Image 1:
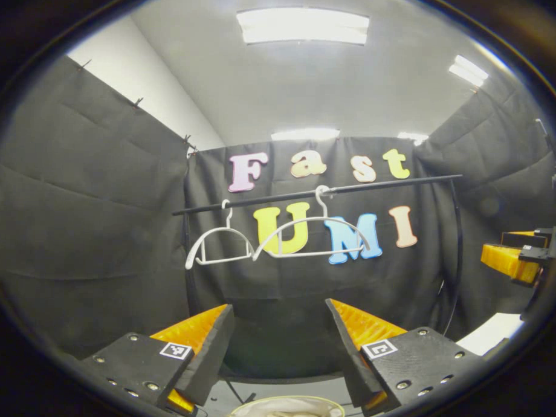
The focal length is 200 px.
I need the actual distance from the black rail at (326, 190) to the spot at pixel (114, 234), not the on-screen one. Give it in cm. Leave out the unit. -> 91.9
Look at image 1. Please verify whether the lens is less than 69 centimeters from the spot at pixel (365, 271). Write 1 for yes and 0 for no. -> 0
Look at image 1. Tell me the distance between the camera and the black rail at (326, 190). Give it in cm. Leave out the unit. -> 51.3
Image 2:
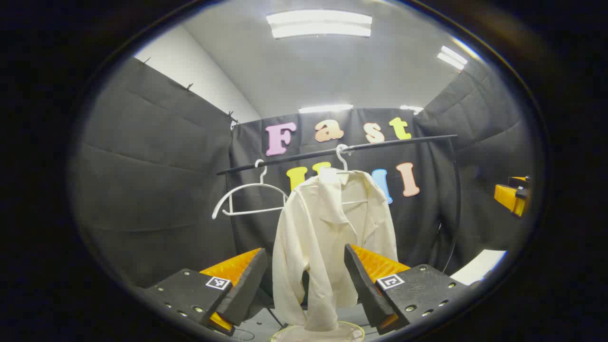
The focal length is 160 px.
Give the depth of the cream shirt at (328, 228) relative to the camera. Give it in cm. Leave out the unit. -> 38.0
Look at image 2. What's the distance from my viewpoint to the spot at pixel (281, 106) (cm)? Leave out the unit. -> 281.4
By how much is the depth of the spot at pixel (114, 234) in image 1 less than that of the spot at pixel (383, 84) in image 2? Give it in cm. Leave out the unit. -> 118.8
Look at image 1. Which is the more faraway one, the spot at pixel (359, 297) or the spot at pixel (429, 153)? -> spot at pixel (429, 153)
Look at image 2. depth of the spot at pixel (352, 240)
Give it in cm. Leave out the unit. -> 36.4
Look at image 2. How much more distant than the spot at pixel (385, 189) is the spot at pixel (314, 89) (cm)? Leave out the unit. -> 129.7
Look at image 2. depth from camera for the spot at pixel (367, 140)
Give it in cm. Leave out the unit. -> 117.3
